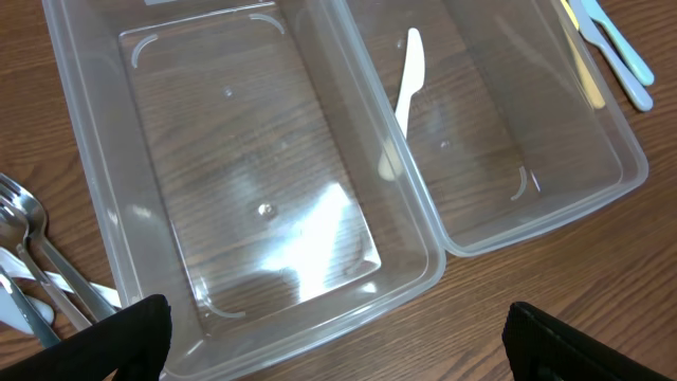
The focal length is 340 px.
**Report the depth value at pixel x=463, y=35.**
Roughly 0.384 meters from the viewpoint.

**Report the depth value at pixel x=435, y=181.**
Roughly 0.338 meters from the viewpoint.

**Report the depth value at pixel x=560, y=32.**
Roughly 0.287 meters from the viewpoint.

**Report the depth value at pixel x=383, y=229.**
Roughly 0.306 meters from the viewpoint.

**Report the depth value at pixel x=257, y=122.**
Roughly 0.322 meters from the viewpoint.

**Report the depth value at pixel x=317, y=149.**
Roughly 0.326 meters from the viewpoint.

